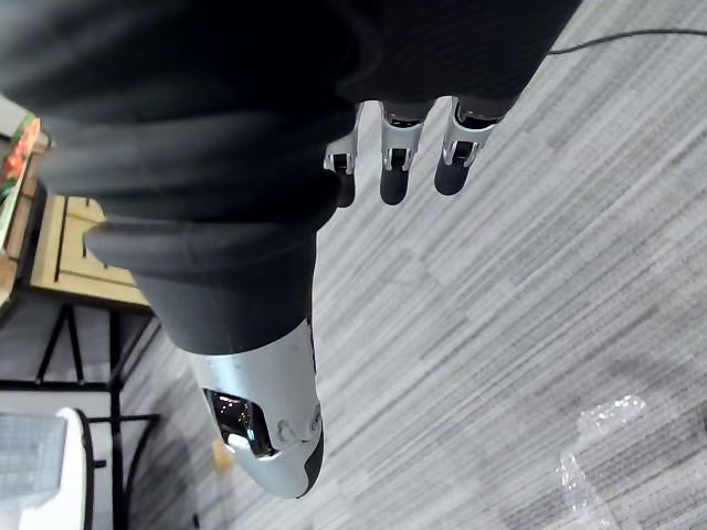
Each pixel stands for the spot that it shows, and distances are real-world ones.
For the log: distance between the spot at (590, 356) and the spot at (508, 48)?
64.6 cm
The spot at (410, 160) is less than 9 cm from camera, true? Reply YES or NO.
NO
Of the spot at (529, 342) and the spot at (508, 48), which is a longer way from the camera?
the spot at (529, 342)
